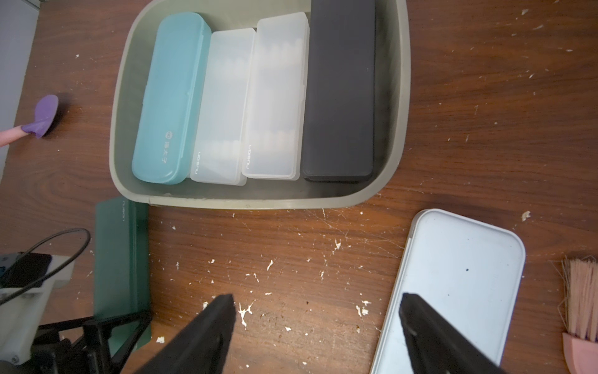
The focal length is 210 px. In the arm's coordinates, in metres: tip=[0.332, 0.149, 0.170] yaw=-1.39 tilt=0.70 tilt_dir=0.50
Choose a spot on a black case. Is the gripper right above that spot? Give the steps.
Black case: pixel (337, 151)
Spot straight below the gripper: (340, 262)
Gap right in the image ≈ 0.004 m
Gap up in the image ≈ 0.106 m
Image right, in the arm's axes = (cos(yaw), sin(yaw)) = (cos(-1.39), sin(-1.39)) = (0.180, -0.984)
Image up, in the arm's axes = (-sin(yaw), cos(yaw)) = (0.984, 0.180)
Move = gap right × image right + gap up × image up = 0.004 × (0.180, -0.984) + 0.106 × (0.984, 0.180) = (0.105, 0.015) m
Goal = tip + move = (0.332, 0.149) + (0.105, 0.015) = (0.437, 0.164) m
Distance to move = √(0.105² + 0.015²) = 0.106 m
Lined up (within 0.02 m)? 0.106 ≥ 0.02, so no
